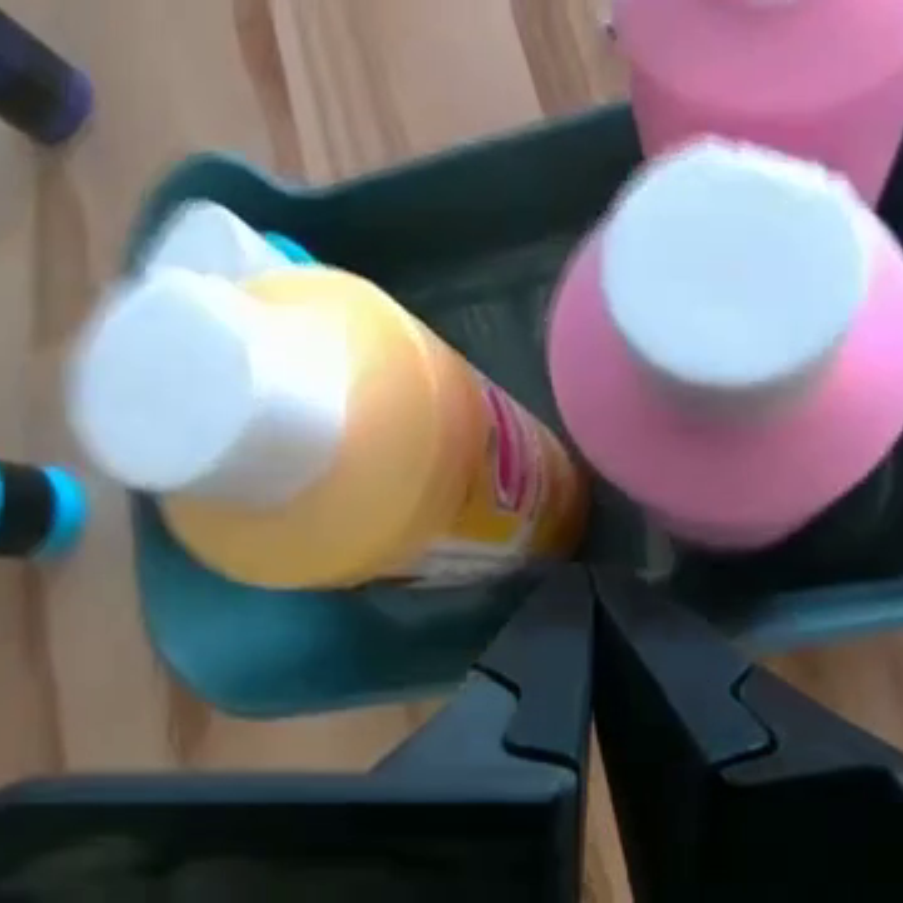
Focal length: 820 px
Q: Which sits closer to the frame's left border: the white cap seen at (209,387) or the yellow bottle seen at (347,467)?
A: the white cap
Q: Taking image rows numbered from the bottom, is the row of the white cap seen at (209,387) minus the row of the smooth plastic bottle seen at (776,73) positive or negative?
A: negative
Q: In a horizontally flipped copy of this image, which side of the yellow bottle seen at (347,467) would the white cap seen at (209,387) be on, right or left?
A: right
